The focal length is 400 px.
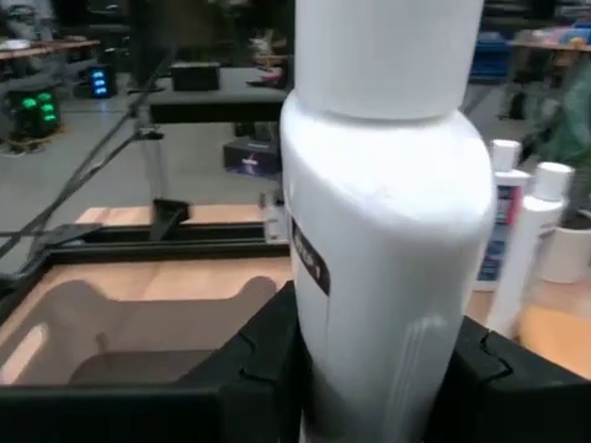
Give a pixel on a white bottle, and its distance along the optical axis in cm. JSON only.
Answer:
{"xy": [387, 198], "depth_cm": 5.1}

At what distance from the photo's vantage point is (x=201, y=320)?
15.24 inches

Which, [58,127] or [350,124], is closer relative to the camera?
[350,124]

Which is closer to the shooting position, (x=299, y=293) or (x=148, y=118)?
(x=299, y=293)

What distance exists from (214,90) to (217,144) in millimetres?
2936

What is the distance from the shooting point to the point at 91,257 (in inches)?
21.06

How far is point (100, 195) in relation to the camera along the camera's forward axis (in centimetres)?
283.6

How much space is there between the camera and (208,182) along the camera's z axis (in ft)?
9.831

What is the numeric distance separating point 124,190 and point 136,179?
20.0 centimetres

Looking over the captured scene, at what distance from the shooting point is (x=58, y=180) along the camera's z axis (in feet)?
10.290

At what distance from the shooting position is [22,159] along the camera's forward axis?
353.8cm

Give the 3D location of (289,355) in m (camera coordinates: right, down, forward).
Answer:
(-0.001, 0.024, 0.070)

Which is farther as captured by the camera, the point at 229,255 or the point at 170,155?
the point at 170,155

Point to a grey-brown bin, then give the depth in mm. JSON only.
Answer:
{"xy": [99, 339], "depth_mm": 377}

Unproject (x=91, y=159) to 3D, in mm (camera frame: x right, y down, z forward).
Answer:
(-1624, -497, 3232)

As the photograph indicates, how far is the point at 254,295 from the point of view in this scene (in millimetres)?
376

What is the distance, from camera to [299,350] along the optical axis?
81mm

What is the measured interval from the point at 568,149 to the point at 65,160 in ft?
12.850

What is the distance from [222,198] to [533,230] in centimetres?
249.1
